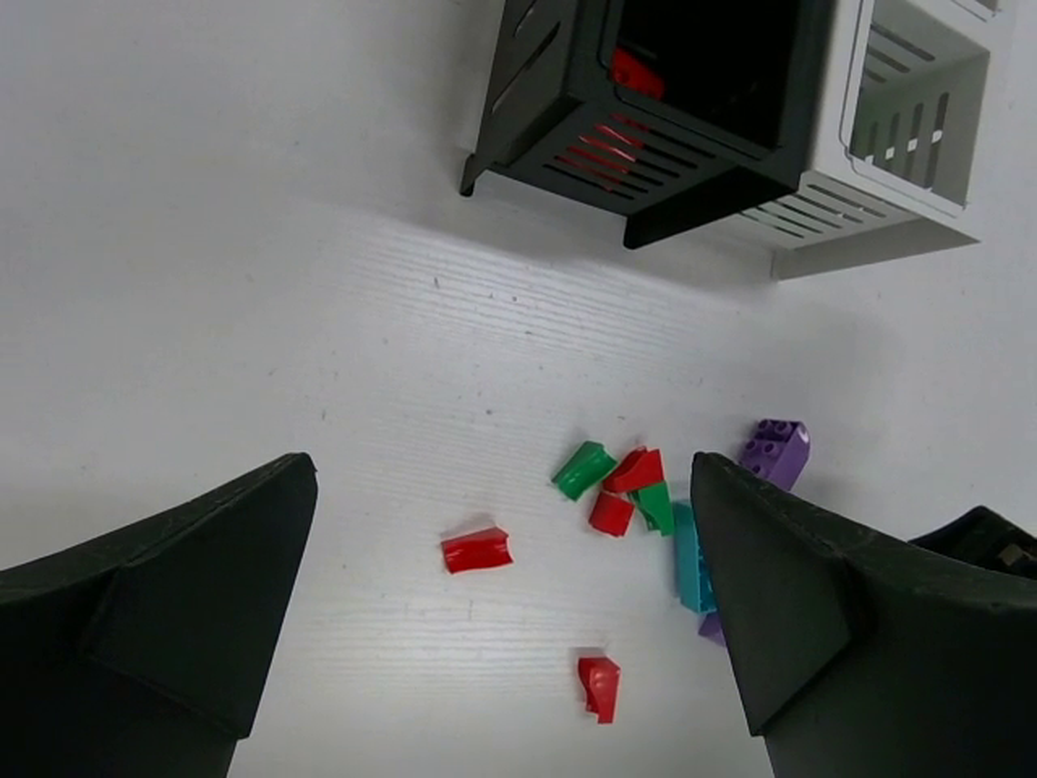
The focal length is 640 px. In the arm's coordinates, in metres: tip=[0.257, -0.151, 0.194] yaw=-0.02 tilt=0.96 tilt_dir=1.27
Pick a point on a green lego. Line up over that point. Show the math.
Green lego: pixel (588, 465)
Going straight down, the gripper lands at: (377, 436)
Error right in the picture ≈ 0.114 m
Error up in the picture ≈ -0.019 m
Picture right, in the arm's axes = (cos(yaw), sin(yaw)) = (cos(-0.02), sin(-0.02)) = (1.000, -0.020)
Picture up, in the arm's axes = (-sin(yaw), cos(yaw)) = (0.020, 1.000)
Move = error right × picture right + error up × picture up = 0.114 × (1.000, -0.020) + (-0.019) × (0.020, 1.000) = (0.114, -0.021) m
Goal = tip + move = (0.257, -0.151) + (0.114, -0.021) = (0.371, -0.172) m
Distance to move = √(0.114² + (-0.021)²) = 0.116 m
Lined up before the move (within 0.02 m)? 0.116 ≥ 0.02, so no
